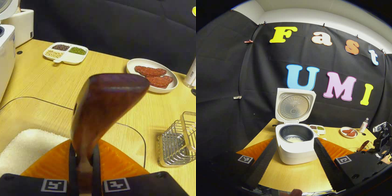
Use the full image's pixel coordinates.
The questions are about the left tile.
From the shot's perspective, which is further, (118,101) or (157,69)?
(157,69)

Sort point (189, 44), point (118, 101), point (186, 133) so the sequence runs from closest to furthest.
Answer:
point (118, 101) < point (186, 133) < point (189, 44)

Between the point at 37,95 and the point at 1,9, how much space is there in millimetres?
293

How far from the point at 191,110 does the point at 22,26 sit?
2.341ft

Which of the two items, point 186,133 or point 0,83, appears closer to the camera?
point 186,133

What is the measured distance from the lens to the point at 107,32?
25.19 inches

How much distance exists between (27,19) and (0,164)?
1.951ft

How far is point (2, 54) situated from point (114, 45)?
0.553 metres

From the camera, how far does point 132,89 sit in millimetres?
72

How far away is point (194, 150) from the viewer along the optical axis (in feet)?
0.610

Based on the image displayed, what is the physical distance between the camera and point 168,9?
1.715 ft

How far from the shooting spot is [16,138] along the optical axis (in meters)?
0.227

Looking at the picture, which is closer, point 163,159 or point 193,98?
point 163,159

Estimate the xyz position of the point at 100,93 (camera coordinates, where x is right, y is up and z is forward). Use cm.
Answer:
(0.1, 0.3, 7.2)

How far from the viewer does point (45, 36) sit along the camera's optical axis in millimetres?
673

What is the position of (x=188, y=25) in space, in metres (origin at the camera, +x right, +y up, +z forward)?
(0.469, 0.377, 0.557)

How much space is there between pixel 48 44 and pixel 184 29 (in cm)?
67.0

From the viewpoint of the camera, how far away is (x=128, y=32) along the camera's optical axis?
629mm

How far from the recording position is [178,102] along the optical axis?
437 millimetres

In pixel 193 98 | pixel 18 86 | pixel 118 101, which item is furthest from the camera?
pixel 193 98

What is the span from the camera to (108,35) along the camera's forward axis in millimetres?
648

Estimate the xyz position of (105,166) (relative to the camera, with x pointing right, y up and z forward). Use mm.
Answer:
(6, -58, 100)

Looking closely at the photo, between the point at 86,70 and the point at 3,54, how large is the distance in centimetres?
28.1
